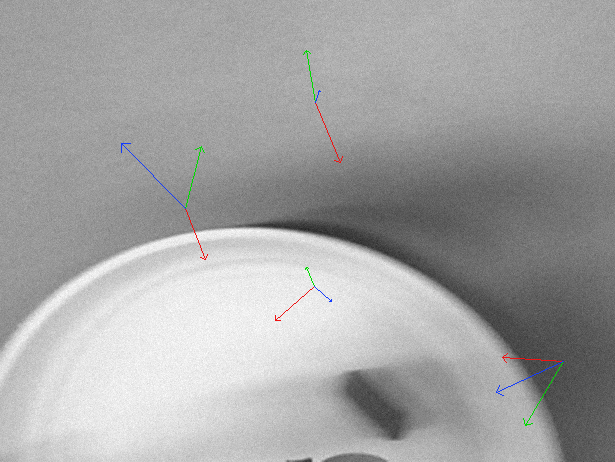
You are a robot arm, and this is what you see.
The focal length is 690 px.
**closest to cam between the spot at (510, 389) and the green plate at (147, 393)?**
the spot at (510, 389)

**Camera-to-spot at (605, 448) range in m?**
0.234 metres

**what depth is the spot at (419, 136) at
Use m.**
0.223 metres

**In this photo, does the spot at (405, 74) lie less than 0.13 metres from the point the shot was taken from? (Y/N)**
N

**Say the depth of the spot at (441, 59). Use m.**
0.218 metres

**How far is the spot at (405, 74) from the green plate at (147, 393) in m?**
0.140 metres

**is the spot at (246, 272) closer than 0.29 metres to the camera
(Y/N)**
Y

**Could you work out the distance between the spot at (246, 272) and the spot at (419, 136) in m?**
0.071 metres

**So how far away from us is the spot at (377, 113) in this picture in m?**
0.224 metres

